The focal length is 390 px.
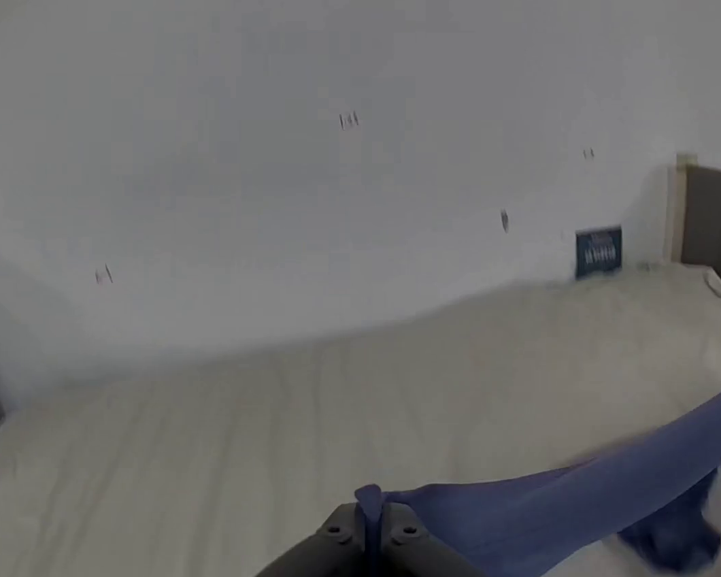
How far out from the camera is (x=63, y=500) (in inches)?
17.51

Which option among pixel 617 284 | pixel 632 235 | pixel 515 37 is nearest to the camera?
pixel 515 37

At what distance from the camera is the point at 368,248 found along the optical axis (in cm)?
87.7

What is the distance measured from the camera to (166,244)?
811 millimetres

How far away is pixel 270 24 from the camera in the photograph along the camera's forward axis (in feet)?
2.266

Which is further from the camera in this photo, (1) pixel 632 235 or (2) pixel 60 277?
(1) pixel 632 235

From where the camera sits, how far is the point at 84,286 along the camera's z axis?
808 millimetres

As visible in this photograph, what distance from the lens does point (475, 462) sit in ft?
1.427

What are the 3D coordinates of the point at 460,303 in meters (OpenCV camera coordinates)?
(0.240, 0.034, 0.903)

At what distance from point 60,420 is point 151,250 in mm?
454

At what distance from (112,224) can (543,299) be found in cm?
101.5

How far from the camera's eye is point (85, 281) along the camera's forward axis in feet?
2.644

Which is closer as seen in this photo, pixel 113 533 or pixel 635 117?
pixel 113 533

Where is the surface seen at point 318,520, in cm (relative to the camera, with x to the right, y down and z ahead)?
(-5.1, 26.7, 39.1)

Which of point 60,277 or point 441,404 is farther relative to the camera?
point 60,277

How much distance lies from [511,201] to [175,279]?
817 mm

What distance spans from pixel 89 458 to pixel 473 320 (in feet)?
2.688

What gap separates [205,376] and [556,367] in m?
0.698

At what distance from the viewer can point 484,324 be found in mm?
772

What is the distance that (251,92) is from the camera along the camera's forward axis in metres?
0.736

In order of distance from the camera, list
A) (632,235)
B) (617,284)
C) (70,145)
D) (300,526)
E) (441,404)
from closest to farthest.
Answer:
(300,526)
(441,404)
(70,145)
(617,284)
(632,235)

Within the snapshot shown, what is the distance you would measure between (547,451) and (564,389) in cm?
14.0

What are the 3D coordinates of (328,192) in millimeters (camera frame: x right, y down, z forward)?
(-70, -209, 826)
